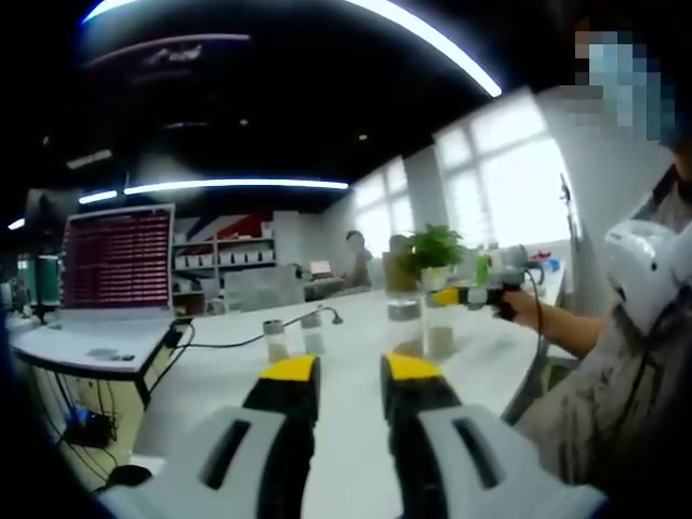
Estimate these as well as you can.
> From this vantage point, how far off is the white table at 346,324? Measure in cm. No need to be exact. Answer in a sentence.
The depth of the white table at 346,324 is 71 cm.
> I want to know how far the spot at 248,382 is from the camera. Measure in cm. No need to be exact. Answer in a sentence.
From the viewpoint of this photo, the spot at 248,382 is 33 cm away.
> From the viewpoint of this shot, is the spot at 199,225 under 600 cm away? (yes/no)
Yes.
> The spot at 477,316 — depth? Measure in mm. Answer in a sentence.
From the lens, the spot at 477,316 is about 575 mm away.
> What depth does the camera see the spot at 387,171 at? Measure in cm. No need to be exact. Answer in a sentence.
From the lens, the spot at 387,171 is about 380 cm away.
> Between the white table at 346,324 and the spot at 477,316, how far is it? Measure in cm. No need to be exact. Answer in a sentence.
The distance of the spot at 477,316 from the white table at 346,324 is about 41 cm.
